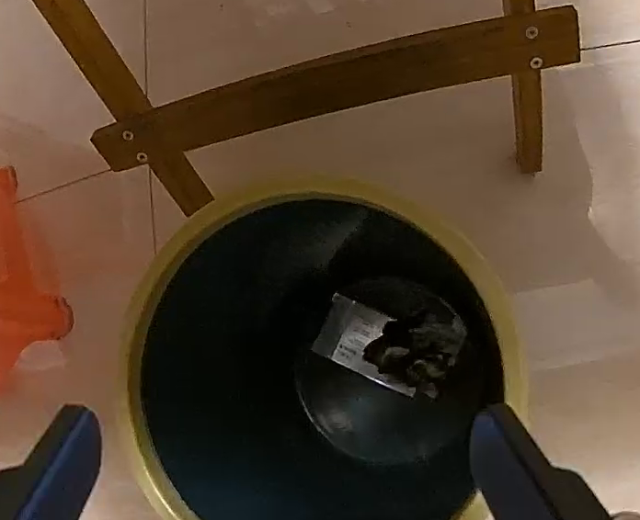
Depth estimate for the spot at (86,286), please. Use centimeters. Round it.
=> ~65 centimeters.
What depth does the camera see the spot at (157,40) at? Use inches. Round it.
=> ~27 inches.
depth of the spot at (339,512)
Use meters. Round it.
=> ~0.40 meters.
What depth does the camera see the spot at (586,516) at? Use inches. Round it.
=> ~3 inches.
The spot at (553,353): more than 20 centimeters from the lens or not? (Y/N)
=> Y.
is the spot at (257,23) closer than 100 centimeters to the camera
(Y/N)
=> Y.
